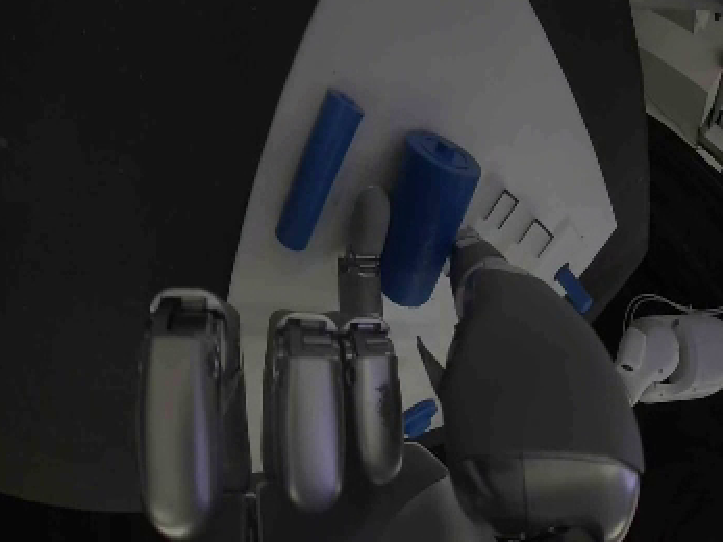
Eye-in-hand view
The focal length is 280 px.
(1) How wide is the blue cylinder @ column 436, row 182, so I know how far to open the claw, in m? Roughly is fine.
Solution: 0.03 m, roughly.
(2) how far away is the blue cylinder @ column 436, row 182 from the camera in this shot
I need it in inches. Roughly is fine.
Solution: About 4 in.
